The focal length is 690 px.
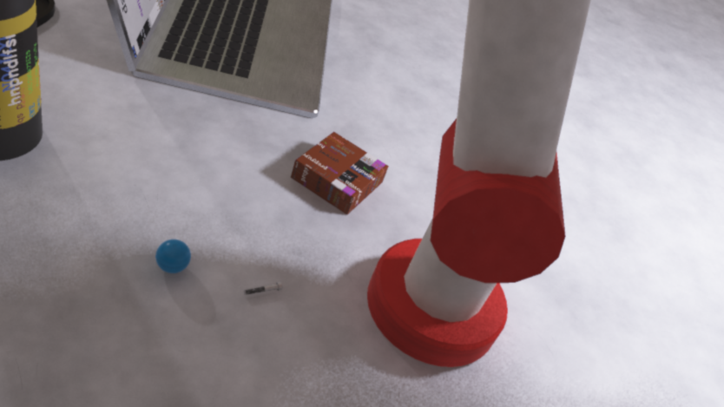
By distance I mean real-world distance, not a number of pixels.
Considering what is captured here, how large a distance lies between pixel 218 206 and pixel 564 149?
1.657ft

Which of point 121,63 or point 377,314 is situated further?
point 121,63

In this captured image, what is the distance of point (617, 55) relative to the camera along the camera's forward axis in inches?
48.21

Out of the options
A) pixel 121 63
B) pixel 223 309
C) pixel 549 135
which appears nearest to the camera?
pixel 549 135

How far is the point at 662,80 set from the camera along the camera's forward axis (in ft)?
3.940

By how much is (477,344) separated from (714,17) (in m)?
1.223

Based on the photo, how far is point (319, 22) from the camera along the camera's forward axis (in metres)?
1.000

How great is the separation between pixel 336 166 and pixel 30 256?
316 millimetres

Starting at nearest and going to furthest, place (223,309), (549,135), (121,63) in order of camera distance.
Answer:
(549,135) → (223,309) → (121,63)

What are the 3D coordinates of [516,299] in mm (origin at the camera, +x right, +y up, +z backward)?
(163, -101, -723)

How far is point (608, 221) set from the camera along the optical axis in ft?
2.833

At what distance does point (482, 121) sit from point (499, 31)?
7.1 centimetres

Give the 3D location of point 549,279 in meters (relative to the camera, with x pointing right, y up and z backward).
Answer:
(0.208, -0.084, -0.758)

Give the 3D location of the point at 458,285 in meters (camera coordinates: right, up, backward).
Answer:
(0.084, -0.071, -0.596)

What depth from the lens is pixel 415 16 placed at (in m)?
1.121

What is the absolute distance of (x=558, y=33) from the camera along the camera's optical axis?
43.6 centimetres

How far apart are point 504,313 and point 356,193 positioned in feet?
0.651

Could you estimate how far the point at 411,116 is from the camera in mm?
912

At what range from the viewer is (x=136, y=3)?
31.95 inches

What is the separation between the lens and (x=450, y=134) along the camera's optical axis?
59.0cm

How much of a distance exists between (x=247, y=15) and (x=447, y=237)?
56.0 centimetres
